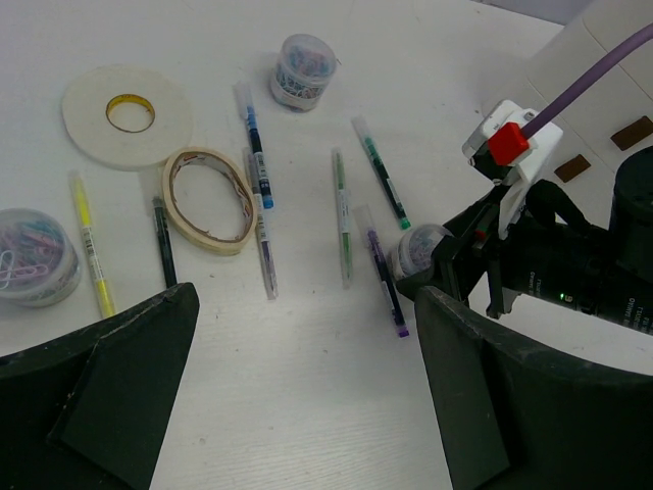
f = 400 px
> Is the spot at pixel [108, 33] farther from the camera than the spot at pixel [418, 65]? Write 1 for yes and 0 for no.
0
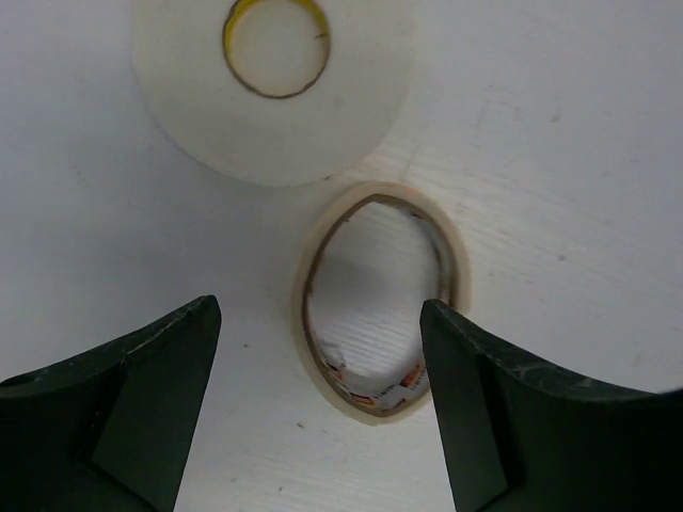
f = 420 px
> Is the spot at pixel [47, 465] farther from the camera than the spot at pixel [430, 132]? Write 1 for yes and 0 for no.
0
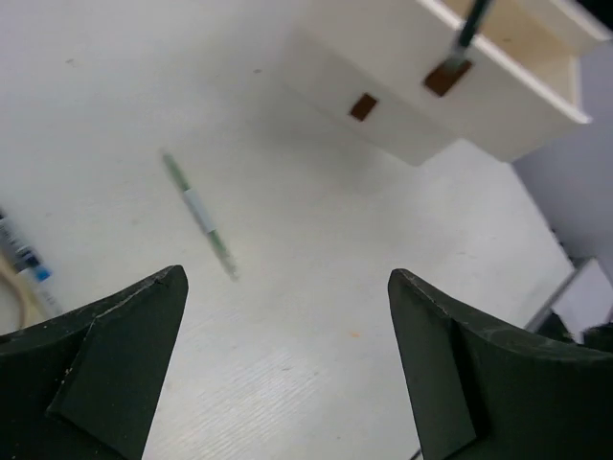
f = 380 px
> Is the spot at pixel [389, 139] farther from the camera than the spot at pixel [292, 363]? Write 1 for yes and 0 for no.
1
